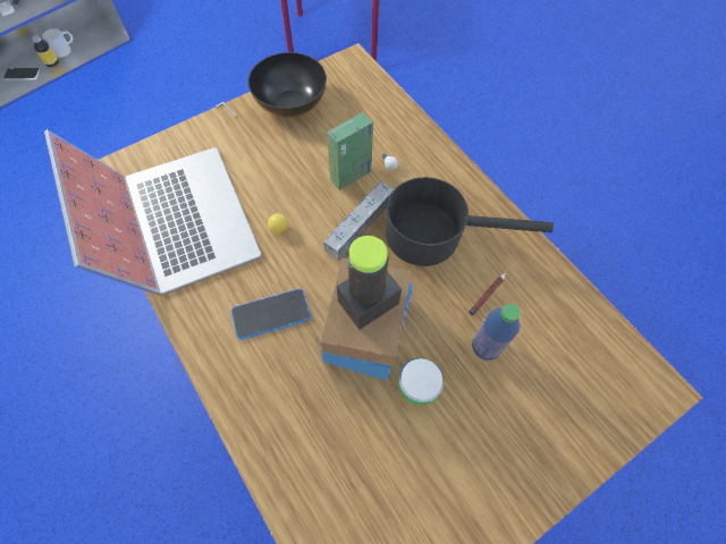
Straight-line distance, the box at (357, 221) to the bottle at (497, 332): thirty-nine centimetres.
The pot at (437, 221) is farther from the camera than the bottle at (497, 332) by twenty-six centimetres.
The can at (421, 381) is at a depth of ninety-four centimetres.
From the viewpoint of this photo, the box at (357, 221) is one hundred nine centimetres away.
